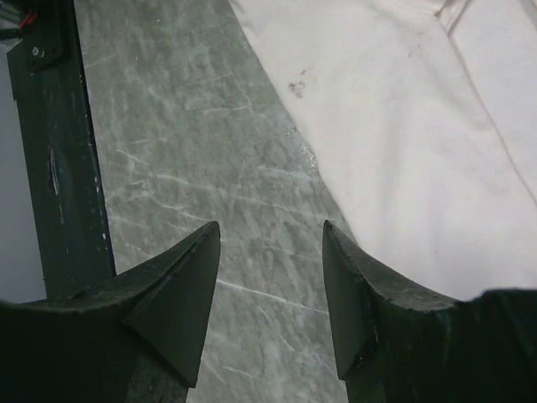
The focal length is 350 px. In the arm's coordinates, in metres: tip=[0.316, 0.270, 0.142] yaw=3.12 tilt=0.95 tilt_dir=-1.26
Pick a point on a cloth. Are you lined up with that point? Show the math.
Cloth: pixel (415, 83)
Where the gripper would land if lowered vertically: (344, 214)
Gap right in the picture ≈ 0.050 m
Gap up in the picture ≈ 0.090 m
Picture right, in the arm's axes = (cos(yaw), sin(yaw)) = (cos(3.12), sin(3.12)) = (-1.000, 0.022)
Picture up, in the arm's axes = (-sin(yaw), cos(yaw)) = (-0.022, -1.000)
Move = gap right × picture right + gap up × picture up = 0.050 × (-1.000, 0.022) + 0.090 × (-0.022, -1.000) = (-0.052, -0.089) m
Goal = tip + move = (0.316, 0.270) + (-0.052, -0.089) = (0.264, 0.181) m
Length of the move = √((-0.052)² + (-0.089)²) = 0.103 m
Lined up (within 0.02 m)? 0.103 ≥ 0.02, so no
